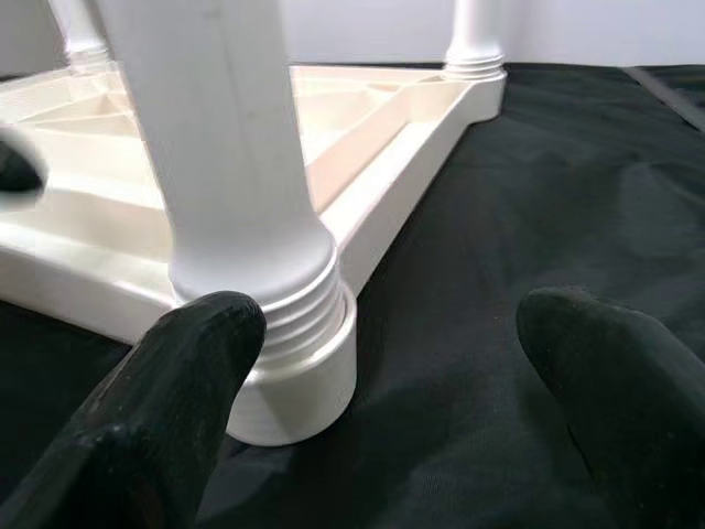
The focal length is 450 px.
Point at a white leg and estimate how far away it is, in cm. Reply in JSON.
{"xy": [206, 71], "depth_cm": 8.2}
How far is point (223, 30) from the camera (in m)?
0.080
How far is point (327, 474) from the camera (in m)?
0.125
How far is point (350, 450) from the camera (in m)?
0.132
